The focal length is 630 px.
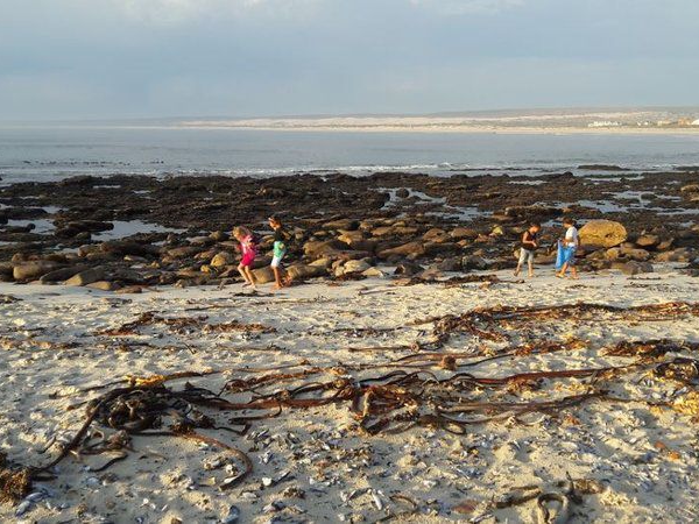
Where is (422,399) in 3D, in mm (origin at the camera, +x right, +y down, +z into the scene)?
(639, 1207, 5500)

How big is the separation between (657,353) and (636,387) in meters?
0.88

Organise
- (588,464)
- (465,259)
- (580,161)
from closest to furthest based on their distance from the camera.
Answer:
(588,464), (465,259), (580,161)

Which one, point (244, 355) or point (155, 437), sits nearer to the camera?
point (155, 437)

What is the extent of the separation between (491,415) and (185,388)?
2757mm

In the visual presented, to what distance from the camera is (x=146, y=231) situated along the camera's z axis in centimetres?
2032

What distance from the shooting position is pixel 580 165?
1672 inches

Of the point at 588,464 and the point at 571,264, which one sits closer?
the point at 588,464

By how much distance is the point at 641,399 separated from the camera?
5.58 meters

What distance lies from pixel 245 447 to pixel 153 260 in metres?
11.5

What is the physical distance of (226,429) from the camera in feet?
17.1

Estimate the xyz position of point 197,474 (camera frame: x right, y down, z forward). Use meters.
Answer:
(-1.08, 1.52, 4.58)

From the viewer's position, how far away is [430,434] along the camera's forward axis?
5026mm

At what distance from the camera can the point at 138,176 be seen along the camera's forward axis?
3586 centimetres

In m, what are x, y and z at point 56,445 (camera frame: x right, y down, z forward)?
(-2.22, 1.39, 4.94)

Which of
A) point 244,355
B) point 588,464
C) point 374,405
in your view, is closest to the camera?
point 588,464

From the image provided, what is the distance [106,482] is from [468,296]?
6.63 m

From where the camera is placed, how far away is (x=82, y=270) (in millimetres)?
13170

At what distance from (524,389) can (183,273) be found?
9431mm

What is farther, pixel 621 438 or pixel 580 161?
pixel 580 161

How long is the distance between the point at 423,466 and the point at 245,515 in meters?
1.32

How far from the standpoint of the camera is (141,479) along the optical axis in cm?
454

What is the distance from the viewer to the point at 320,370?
628cm
